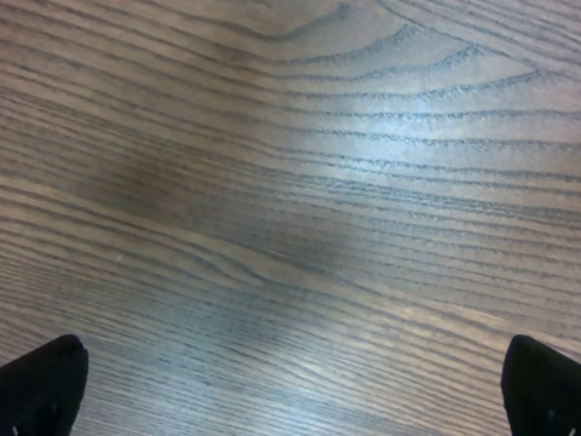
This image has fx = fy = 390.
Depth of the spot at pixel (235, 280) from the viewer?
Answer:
About 19.9 cm.
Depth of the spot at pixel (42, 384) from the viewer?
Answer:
About 7.7 cm.
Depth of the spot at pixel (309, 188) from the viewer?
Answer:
About 19.1 cm.
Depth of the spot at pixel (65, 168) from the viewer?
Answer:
About 18.8 cm.
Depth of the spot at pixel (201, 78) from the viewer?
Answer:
About 18.1 cm.
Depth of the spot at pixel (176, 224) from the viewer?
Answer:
About 19.3 cm.
